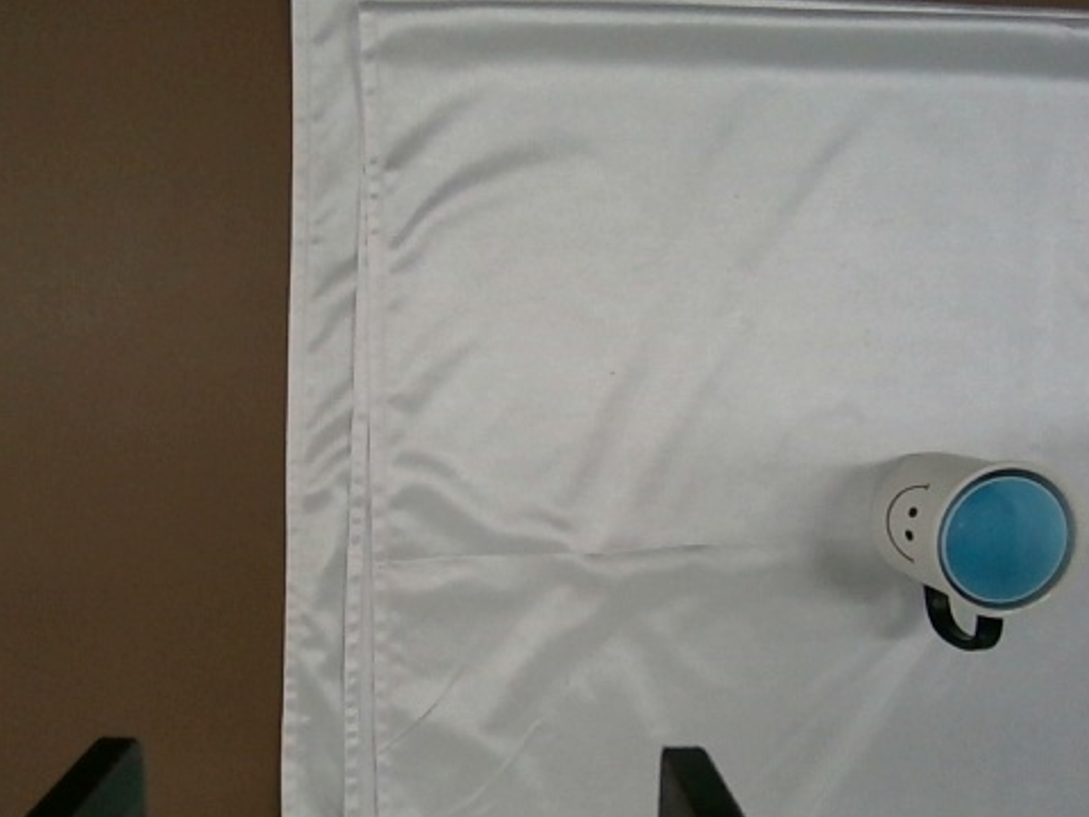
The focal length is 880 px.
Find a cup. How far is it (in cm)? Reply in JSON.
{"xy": [983, 529], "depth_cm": 52.3}
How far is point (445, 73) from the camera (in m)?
0.56
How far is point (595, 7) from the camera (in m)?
0.56
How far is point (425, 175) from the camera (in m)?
0.57
